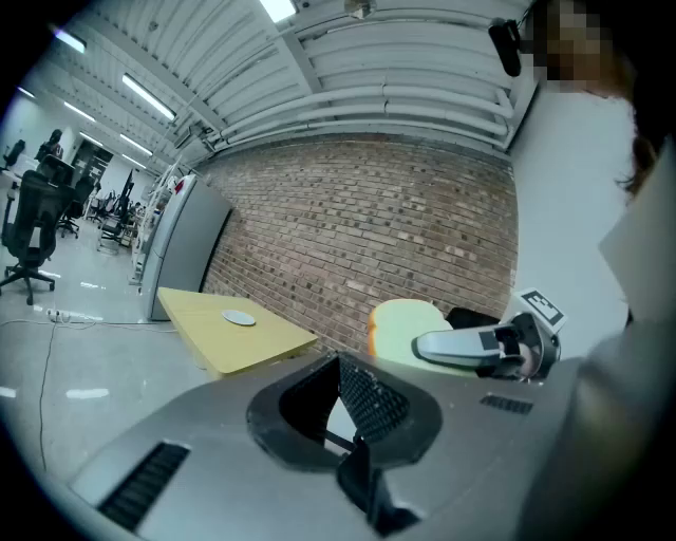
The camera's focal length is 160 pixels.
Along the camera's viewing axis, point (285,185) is 1454 mm out.
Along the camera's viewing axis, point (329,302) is 1077 mm out.
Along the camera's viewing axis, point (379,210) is 1094 mm out.
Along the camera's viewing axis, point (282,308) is 1184 mm out.
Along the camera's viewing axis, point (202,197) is 1253 mm out.
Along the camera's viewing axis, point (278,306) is 1196 mm out.
